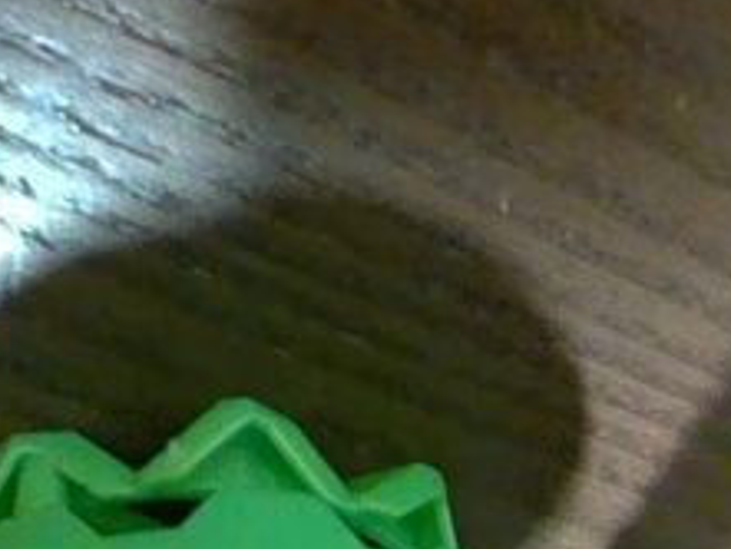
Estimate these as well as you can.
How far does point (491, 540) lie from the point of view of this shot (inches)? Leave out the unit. 3.8
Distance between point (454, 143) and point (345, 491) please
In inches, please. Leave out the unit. 1.0
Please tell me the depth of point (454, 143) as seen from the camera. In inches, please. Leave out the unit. 2.7
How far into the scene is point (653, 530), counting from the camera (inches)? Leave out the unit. 3.9
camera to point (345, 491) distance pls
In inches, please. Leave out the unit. 3.1
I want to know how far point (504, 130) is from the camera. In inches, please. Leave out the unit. 2.7
